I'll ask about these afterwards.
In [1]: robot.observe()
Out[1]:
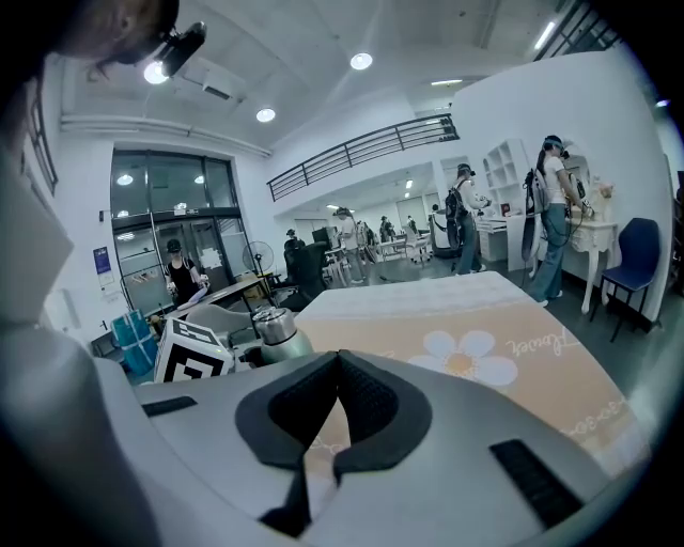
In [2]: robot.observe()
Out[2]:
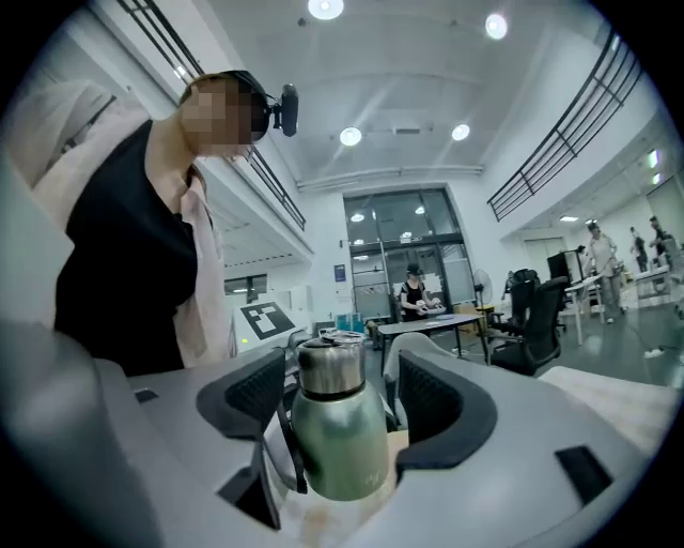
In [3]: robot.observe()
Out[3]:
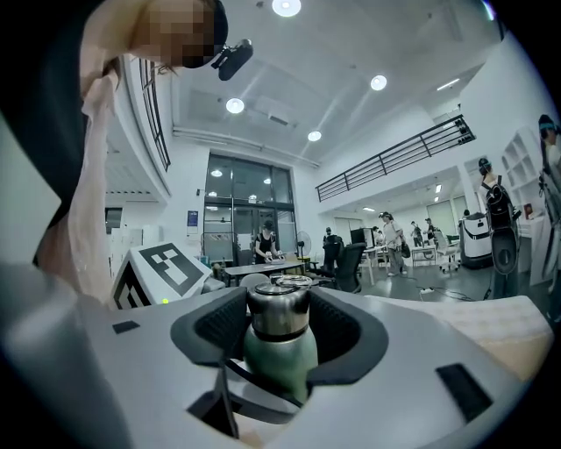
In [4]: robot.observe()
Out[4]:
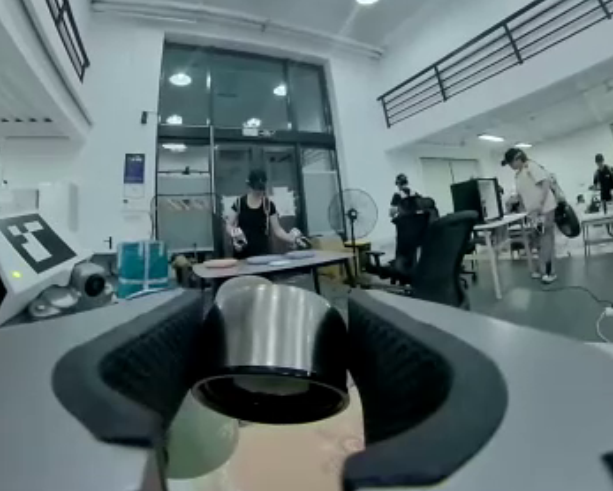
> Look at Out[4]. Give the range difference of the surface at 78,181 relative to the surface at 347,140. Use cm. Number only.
-216
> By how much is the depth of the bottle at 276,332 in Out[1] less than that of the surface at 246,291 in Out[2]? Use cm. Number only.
455
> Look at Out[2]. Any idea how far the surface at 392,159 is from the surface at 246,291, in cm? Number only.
610
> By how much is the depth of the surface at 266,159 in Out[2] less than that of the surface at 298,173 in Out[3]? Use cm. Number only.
288
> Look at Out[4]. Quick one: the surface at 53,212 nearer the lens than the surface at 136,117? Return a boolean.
true
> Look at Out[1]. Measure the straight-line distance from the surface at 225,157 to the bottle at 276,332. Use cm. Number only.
621
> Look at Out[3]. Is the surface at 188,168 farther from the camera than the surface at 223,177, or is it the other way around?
surface at 223,177
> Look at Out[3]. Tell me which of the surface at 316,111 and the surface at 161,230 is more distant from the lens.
surface at 316,111
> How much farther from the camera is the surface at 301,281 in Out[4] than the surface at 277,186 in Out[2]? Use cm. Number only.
151
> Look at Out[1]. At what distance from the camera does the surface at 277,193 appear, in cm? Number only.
521
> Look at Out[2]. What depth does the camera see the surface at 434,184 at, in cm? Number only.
442
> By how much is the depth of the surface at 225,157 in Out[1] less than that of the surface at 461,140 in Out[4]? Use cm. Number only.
132
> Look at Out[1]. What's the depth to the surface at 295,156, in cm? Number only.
459
